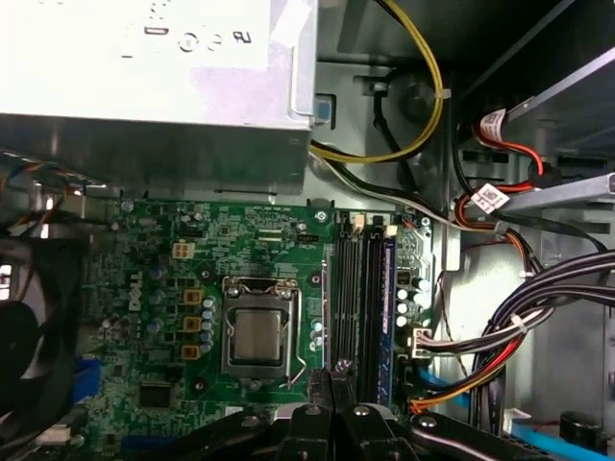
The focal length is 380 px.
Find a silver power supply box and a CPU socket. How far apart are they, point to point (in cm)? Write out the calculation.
Silver power supply box: at (178, 96), depth ≈ 12.0 cm
CPU socket: at (259, 306), depth ≈ 25.3 cm
Offset across the image ≈ 9.2 cm
Depth offset = 25.3 - 12.0 = 13.3 cm
Straight-line distance = sqrt(offset across the image^2 + depth offset^2) = sqrt(9.2^2 + 13.3^2) = 16.2 cm
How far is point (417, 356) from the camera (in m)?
0.239
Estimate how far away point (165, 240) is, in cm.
25.8
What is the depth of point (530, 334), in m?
0.282
